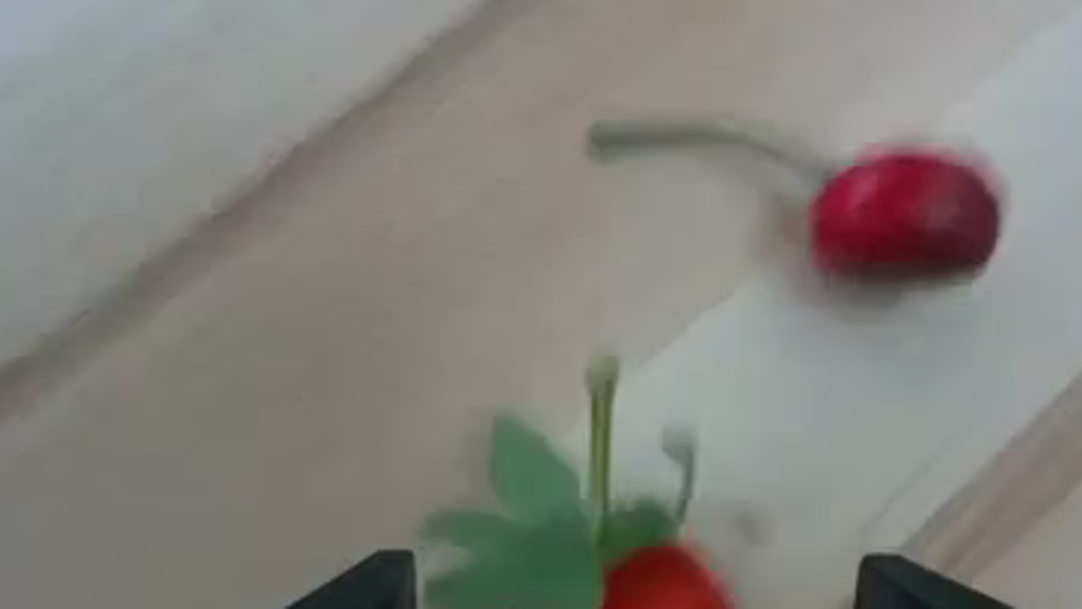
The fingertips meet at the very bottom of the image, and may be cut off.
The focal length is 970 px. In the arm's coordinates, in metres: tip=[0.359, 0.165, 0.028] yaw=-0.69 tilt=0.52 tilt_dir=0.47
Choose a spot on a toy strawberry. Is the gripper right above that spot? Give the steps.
Toy strawberry: pixel (581, 598)
Where the gripper would land: (641, 596)
Gap right in the image: about -0.008 m
Gap up in the image: about 0.000 m
Image right, in the arm's axes = (cos(yaw), sin(yaw)) = (cos(-0.69), sin(-0.69)) = (0.771, -0.637)
Image up, in the arm's axes = (-sin(yaw), cos(yaw)) = (0.637, 0.771)
Move = gap right * image right + gap up * image up = -0.008 * (0.771, -0.637) + 0.000 * (0.637, 0.771) = (-0.006, 0.005) m
Target = tip + move = (0.359, 0.165) + (-0.006, 0.005) = (0.353, 0.170) m
Length of the move = sqrt((-0.006)^2 + 0.005^2) = 0.008 m
Lined up (within 0.02 m)? 0.008 < 0.02, so yes
